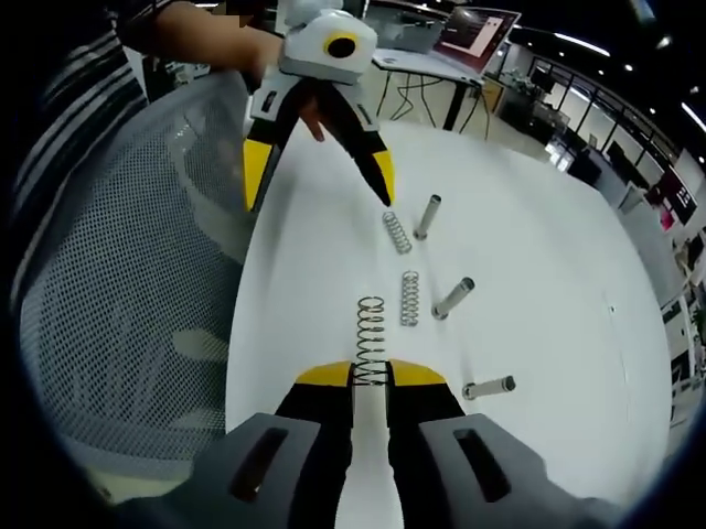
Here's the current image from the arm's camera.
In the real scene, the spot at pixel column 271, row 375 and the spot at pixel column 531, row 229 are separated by 41.0 centimeters, point to point.
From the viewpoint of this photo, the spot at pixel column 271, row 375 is 16.2 centimeters away.
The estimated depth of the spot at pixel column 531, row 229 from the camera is 31.2 centimeters.
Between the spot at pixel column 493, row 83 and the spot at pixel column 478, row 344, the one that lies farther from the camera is the spot at pixel column 493, row 83.
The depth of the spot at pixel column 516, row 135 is 321.0 centimeters.
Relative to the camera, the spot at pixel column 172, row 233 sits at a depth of 16.9 centimeters.
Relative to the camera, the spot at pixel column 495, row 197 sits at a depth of 34.4 centimeters.
